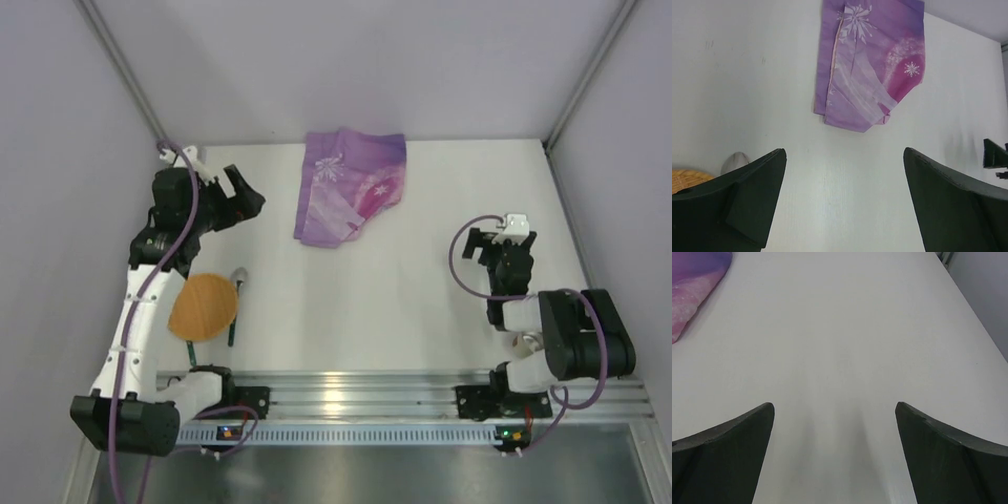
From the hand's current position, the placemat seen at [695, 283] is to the left.
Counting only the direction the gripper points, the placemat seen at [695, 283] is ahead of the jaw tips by 24.4 centimeters.
